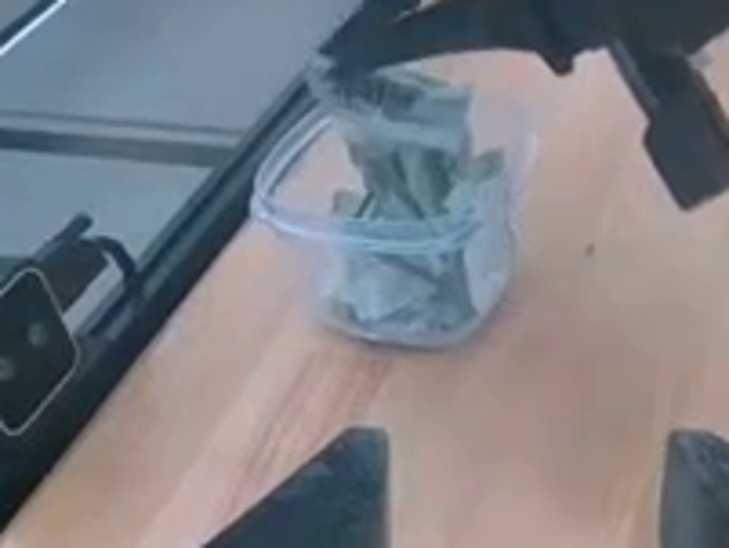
1. distance from camera to the spot at (215, 509)?
359 millimetres
2. distance from camera to the spot at (1, 70)?
2595 millimetres
3. distance from camera to the spot at (433, 252)?
372 millimetres
4. distance from camera to the spot at (302, 546)?
80 millimetres
5. distance from camera to the spot at (389, 96)?
379 millimetres
6. distance from camera to the spot at (607, 150)?
482 millimetres
7. Please give distance of the spot at (302, 546) from the spot at (389, 96).
308 millimetres
